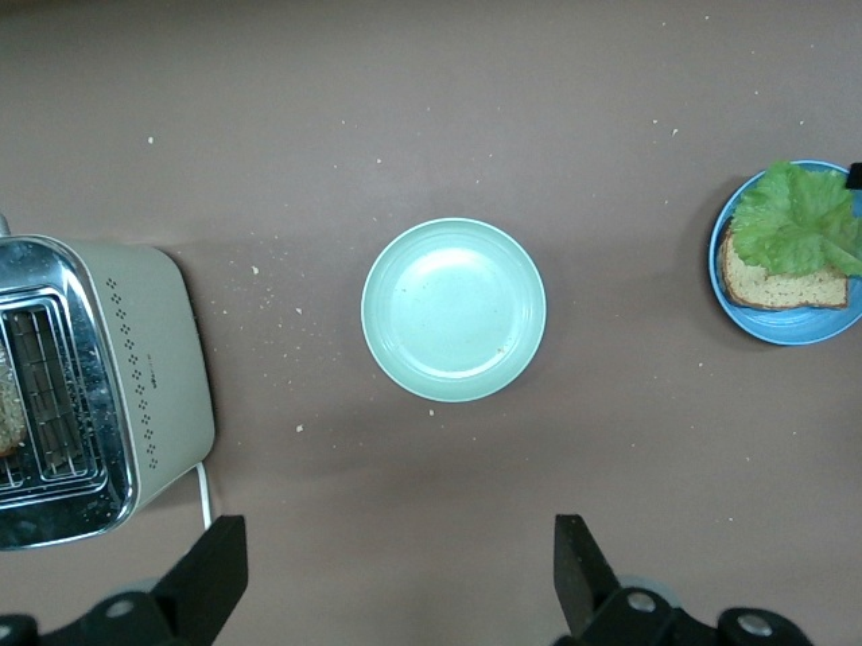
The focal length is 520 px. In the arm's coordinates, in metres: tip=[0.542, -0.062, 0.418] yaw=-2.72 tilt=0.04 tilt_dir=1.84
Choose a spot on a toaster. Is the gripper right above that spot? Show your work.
Toaster: pixel (105, 407)
Going straight down, the gripper lands at: (428, 335)
Offset right in the picture ~ -0.253 m
Offset up in the picture ~ -0.027 m
Picture right, in the arm's axes = (cos(yaw), sin(yaw)) = (cos(-2.72), sin(-2.72)) = (-0.912, -0.409)
Picture up, in the arm's axes = (-sin(yaw), cos(yaw)) = (0.409, -0.912)
Move = offset right * picture right + offset up * picture up = -0.253 * (-0.912, -0.409) + (-0.027) * (0.409, -0.912) = (0.220, 0.128) m
Target = tip + move = (0.542, -0.062) + (0.220, 0.128) = (0.762, 0.066) m
Length of the move = sqrt(0.220**2 + 0.128**2) = 0.255 m
Lined up (within 0.02 m)? 0.255 >= 0.02, so no
